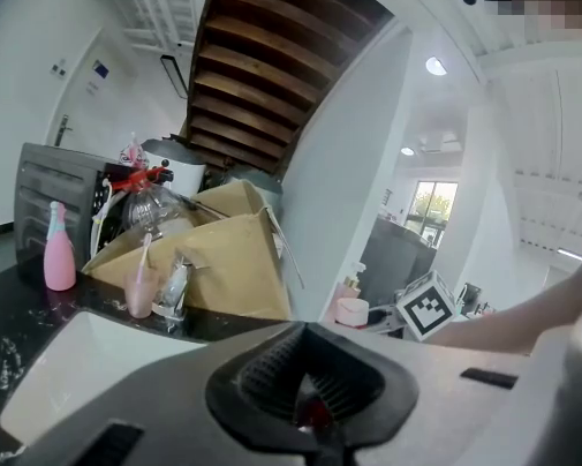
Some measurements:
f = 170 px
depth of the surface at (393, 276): 1022 mm
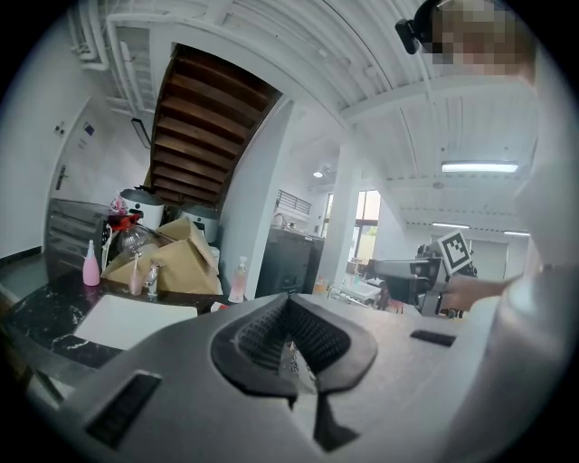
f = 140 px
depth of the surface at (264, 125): 1797 mm
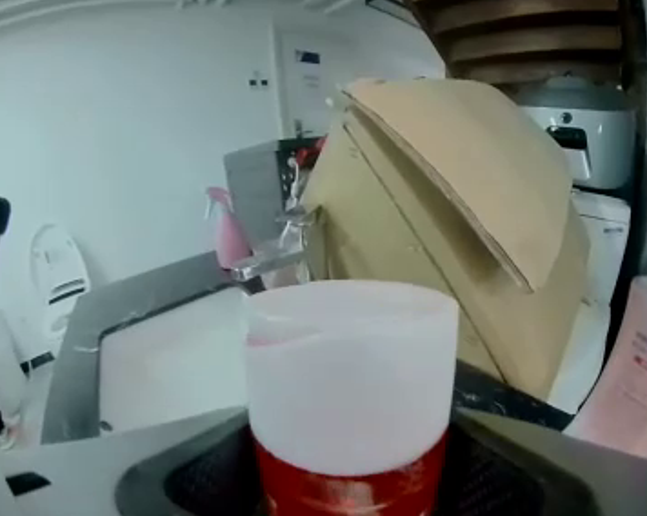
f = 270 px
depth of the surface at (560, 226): 252 mm
